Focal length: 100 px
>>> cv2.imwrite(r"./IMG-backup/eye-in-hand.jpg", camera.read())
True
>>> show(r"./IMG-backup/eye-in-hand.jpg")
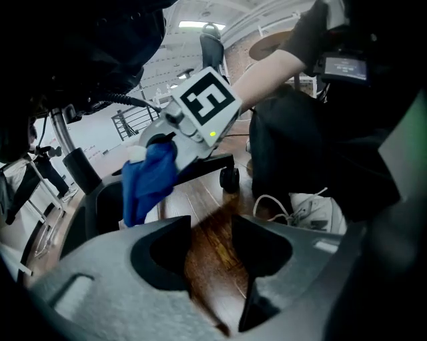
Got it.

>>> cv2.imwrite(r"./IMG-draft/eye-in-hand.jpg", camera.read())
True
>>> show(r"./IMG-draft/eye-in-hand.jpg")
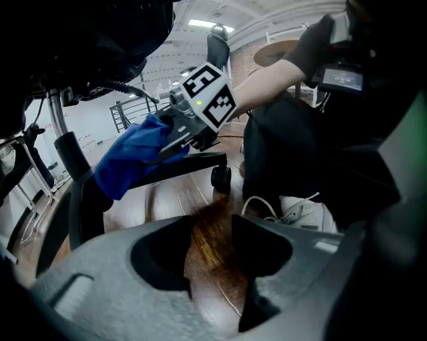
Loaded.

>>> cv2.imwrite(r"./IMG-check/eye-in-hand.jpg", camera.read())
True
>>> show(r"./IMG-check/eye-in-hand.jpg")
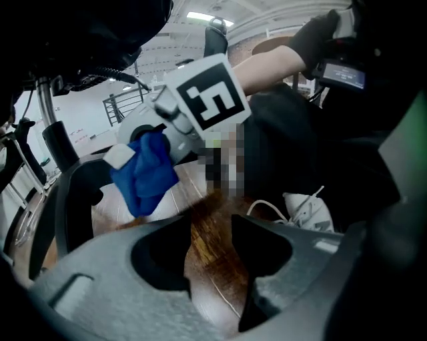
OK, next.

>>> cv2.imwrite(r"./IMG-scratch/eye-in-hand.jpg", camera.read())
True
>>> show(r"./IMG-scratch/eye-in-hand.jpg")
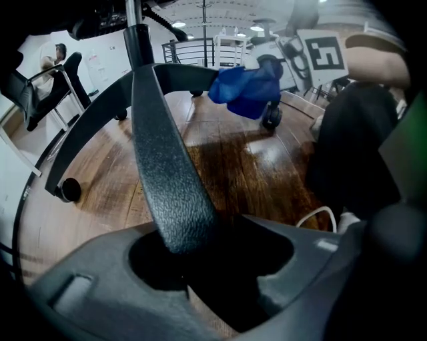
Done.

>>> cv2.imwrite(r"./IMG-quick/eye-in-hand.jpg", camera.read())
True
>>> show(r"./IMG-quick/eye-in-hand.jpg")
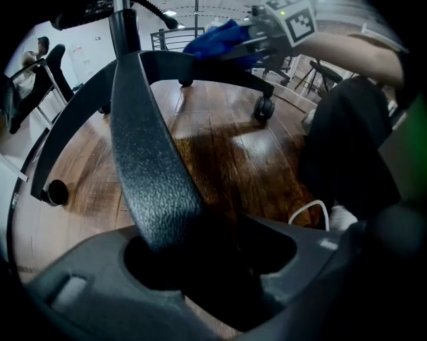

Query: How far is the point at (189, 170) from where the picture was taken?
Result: Approx. 17.1 cm.
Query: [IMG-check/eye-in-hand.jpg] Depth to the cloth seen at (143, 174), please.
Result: Approx. 12.2 cm.
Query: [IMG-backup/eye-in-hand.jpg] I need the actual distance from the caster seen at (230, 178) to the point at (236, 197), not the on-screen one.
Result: Approx. 5.9 cm.
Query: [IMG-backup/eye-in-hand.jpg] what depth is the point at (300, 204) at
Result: Approx. 12.9 cm.
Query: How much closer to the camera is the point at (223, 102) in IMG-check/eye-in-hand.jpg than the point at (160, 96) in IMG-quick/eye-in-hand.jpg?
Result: 21.6 cm.
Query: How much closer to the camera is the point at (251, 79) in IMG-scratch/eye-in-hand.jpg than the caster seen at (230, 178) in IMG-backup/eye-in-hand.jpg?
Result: 11.4 cm.
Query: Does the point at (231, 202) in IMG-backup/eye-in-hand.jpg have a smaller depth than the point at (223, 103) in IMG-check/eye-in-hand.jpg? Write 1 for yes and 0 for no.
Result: 0
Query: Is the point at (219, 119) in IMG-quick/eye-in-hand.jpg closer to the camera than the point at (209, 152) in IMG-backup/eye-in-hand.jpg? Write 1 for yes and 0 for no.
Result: 0
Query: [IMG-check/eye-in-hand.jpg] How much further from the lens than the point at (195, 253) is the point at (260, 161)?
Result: Approx. 5.6 cm.
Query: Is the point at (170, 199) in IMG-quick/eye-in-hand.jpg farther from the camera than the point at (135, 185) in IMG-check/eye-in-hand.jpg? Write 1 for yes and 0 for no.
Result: 0
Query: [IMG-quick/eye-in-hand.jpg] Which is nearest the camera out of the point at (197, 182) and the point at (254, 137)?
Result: The point at (197, 182).
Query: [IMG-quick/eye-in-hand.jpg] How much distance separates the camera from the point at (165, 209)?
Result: Approx. 6.7 cm.
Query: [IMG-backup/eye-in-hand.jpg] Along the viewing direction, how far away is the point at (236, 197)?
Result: Approx. 25.4 cm.
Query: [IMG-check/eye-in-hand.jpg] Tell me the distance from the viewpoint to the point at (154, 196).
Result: Approx. 13.3 cm.
